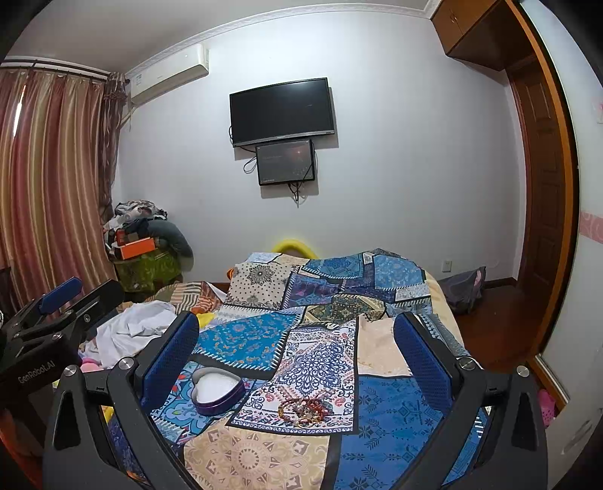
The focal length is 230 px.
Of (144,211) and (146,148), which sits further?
(146,148)

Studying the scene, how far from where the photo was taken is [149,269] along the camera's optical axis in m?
1.493

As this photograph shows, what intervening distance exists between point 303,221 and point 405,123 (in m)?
1.059

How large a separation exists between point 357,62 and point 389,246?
4.706ft

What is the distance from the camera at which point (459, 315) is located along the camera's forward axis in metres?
1.340

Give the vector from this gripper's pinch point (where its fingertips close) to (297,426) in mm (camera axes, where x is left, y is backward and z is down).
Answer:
(-4, -111, 196)

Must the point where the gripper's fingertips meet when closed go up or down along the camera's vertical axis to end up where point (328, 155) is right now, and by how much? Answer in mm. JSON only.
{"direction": "up", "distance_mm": 685}

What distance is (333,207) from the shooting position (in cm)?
160.8

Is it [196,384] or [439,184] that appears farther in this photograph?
[439,184]

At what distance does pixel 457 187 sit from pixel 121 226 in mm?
2675

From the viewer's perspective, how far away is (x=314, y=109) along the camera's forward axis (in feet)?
4.515

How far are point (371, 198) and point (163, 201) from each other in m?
1.720

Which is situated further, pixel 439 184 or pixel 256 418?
pixel 439 184

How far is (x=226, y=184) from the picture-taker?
1688mm

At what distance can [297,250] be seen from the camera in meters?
1.713

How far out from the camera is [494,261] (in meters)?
1.469

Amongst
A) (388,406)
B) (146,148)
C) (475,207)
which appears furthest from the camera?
(146,148)

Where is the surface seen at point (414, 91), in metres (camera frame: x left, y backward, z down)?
(-0.895, -1.255, -1.174)

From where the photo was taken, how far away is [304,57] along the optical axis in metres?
1.315

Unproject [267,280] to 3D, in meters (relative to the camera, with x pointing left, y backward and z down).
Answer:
(0.100, -0.854, 0.115)

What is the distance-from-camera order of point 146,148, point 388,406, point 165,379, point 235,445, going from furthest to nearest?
point 146,148 > point 388,406 > point 235,445 > point 165,379

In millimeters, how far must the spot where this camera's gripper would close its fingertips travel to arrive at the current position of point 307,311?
553

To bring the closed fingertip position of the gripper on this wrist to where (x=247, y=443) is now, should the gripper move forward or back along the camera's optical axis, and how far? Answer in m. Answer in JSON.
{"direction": "forward", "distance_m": 0.082}

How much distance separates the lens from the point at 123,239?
1.444 metres

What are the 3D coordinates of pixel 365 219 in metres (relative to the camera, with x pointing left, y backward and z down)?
(-0.507, -1.593, -0.213)

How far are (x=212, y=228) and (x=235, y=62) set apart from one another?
1417mm

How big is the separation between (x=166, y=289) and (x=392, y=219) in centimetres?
158.4
